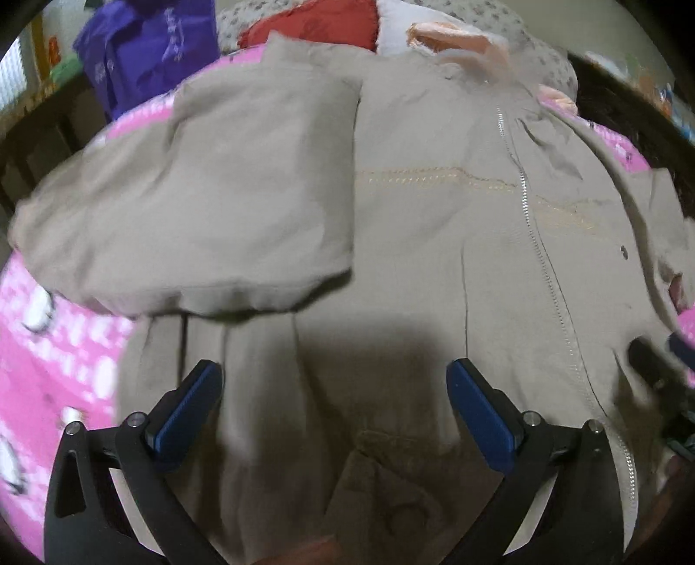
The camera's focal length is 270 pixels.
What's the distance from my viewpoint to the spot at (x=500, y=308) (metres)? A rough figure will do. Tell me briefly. The camera sees the spot at (x=500, y=308) at a depth of 0.11 m.
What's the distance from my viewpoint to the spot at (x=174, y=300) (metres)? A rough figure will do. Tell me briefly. The camera sees the spot at (x=174, y=300) at a depth of 0.09 m.
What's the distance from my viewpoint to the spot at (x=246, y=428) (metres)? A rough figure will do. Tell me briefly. The camera sees the spot at (x=246, y=428) at a depth of 0.09 m.
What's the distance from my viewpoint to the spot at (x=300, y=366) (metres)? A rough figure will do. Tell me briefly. The camera sees the spot at (x=300, y=366) at a depth of 0.10 m.
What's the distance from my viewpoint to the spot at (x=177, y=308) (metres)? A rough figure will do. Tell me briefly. The camera sees the spot at (x=177, y=308) at a depth of 0.10 m.
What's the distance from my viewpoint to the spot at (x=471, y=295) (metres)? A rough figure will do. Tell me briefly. The camera sees the spot at (x=471, y=295) at a depth of 0.11 m.
